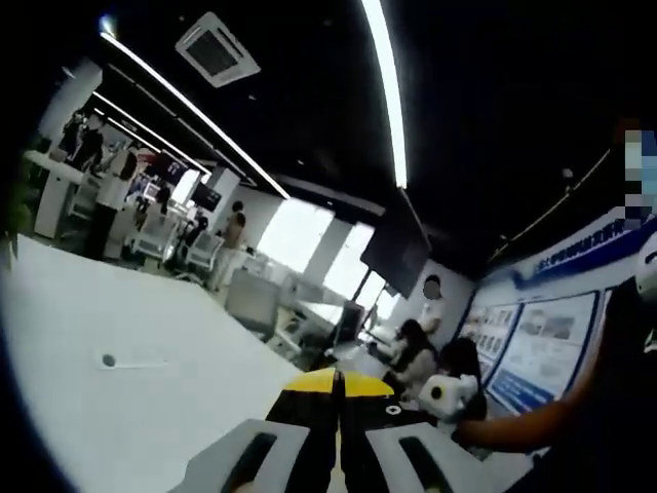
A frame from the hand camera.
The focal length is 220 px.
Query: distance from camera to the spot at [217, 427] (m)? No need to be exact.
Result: Approx. 0.3 m
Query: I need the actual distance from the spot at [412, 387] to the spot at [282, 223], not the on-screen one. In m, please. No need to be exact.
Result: Approx. 5.1 m
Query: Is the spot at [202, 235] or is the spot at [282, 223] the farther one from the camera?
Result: The spot at [282, 223]
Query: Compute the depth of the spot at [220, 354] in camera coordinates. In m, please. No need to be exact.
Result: Approx. 0.6 m
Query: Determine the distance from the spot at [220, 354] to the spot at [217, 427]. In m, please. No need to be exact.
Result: Approx. 0.3 m
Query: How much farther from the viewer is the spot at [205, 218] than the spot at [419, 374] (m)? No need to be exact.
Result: Approx. 1.3 m
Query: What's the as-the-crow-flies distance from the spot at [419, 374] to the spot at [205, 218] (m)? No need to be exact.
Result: Approx. 3.4 m
